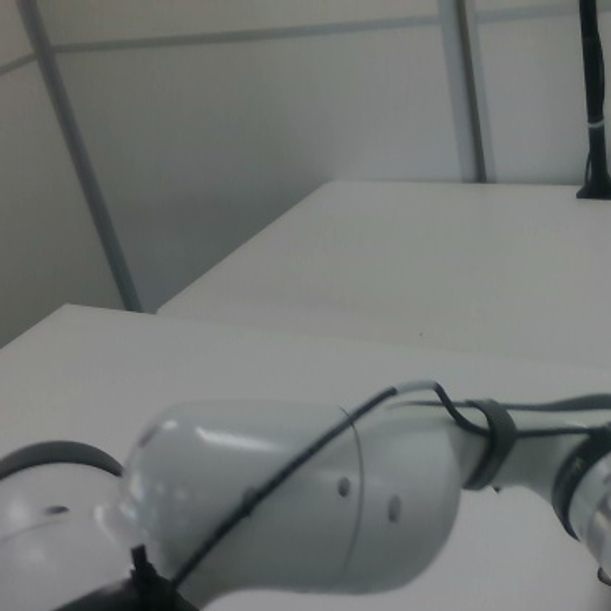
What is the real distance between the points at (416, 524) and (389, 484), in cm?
2.8
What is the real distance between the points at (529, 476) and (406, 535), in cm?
21.1
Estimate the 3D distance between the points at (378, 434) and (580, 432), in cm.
22.2
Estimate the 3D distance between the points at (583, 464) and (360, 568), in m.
0.230
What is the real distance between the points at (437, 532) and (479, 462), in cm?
14.3
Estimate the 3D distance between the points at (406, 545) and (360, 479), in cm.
4.6
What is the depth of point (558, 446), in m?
0.728
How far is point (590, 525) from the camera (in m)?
0.691
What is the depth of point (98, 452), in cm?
61.2
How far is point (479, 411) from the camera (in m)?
0.692
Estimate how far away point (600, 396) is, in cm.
75.3
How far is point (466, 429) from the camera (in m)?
0.670
